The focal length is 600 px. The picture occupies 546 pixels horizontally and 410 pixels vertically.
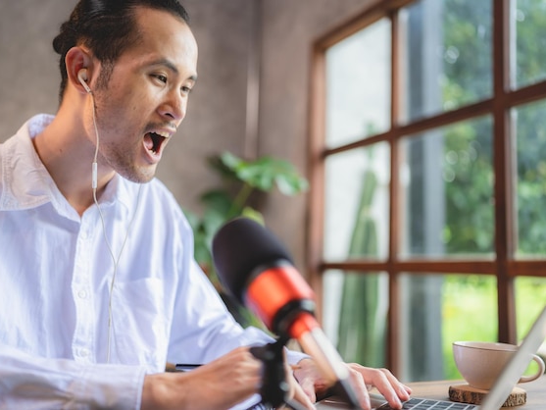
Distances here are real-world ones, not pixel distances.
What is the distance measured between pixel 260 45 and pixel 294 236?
54.9 inches

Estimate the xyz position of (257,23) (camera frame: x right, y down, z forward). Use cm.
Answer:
(-11, -124, 408)

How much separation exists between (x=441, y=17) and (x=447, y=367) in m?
1.67

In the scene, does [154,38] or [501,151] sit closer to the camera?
[154,38]

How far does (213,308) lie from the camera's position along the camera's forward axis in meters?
1.38

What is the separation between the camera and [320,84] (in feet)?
11.2

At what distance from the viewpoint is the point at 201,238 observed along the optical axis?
11.0 ft

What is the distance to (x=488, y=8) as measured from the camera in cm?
246

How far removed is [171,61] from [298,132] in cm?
243

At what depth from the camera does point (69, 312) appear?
45.4 inches

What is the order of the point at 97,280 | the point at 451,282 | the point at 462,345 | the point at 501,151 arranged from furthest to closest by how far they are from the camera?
the point at 451,282, the point at 501,151, the point at 97,280, the point at 462,345

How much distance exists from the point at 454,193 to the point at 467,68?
592 millimetres

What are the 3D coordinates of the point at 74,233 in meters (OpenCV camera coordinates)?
(-0.40, 0.06, 1.20)

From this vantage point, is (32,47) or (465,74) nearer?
(465,74)

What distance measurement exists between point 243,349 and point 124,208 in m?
0.68

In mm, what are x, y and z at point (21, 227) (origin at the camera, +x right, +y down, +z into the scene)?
(-483, 42, 1142)

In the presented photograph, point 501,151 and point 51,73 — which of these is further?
point 51,73

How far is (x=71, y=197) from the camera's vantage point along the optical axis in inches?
49.2

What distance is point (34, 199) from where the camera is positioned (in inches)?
44.8

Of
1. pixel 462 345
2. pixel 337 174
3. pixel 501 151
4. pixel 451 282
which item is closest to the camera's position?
pixel 462 345

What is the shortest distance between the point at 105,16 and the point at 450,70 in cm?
211

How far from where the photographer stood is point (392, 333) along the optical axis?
2813 mm

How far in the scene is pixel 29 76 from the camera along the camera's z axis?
3484 millimetres
